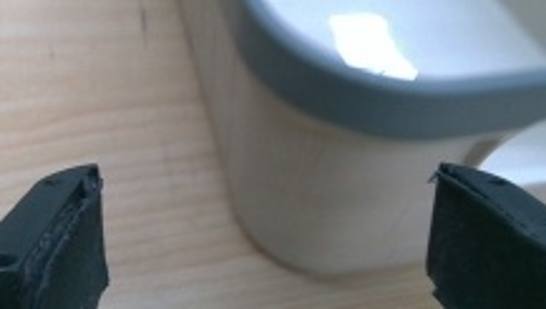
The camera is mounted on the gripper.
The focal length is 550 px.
Let me know the depth of the bin at (333,199). -> around 6.0 inches
Let me know the depth of the spot at pixel (509,8). -> around 12.0 inches
Let me know the depth of the spot at pixel (335,38). -> around 10.8 inches
Let me know the depth of the spot at pixel (147,267). -> around 6.9 inches
Let me know the depth of the spot at pixel (162,11). -> around 10.5 inches
Let me know the depth of the spot at pixel (479,182). -> around 3.8 inches
